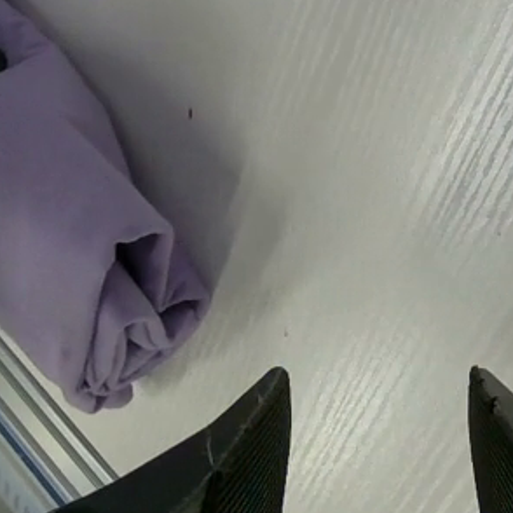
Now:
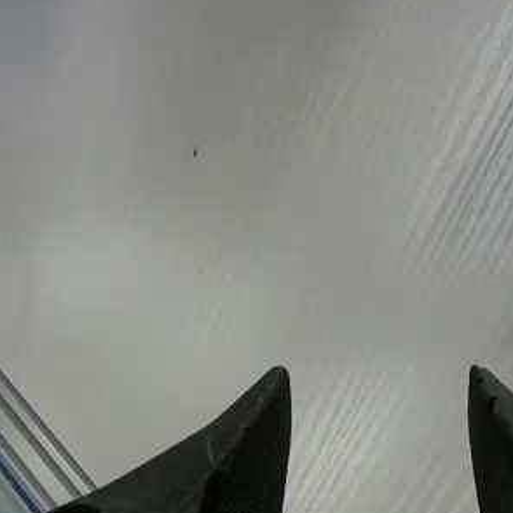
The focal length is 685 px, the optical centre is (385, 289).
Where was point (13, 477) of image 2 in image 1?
[25, 451]
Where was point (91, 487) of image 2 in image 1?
[100, 462]
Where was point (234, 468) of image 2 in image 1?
on the gripper
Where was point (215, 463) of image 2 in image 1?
on the gripper
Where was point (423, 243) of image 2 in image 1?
[416, 229]
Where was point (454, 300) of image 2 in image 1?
[448, 287]
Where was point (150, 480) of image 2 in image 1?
on the gripper
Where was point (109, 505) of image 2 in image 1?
on the gripper
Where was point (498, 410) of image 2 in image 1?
on the gripper
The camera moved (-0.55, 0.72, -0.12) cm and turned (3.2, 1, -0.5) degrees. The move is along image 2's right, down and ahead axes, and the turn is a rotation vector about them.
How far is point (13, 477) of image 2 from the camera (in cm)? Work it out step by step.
Match in image 1: (25, 451)
Lens distortion: too large to triangulate
Estimated depth ≈ 40.7 cm
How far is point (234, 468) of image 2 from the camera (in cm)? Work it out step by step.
Match in image 1: it moves with the camera, so can't triangulate
Estimated depth ≈ 9.2 cm
